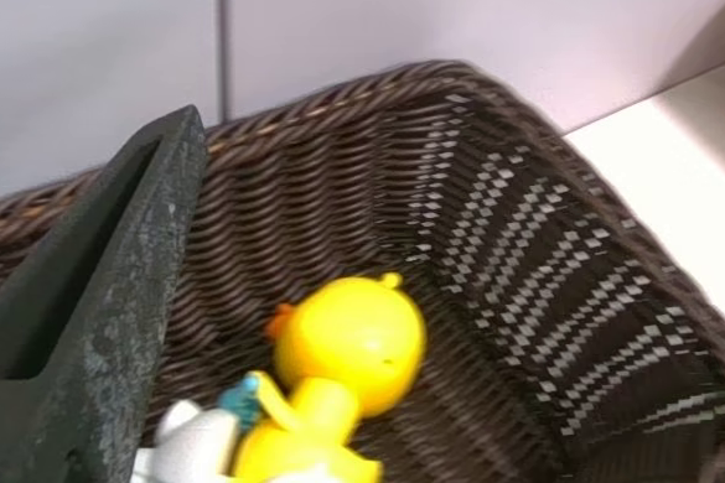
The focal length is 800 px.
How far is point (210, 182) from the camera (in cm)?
27.9
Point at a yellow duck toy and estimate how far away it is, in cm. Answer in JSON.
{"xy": [348, 337], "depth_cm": 28.8}
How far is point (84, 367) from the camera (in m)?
0.078
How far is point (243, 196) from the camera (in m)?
0.295
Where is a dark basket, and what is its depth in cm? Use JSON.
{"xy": [574, 445], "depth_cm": 32.7}
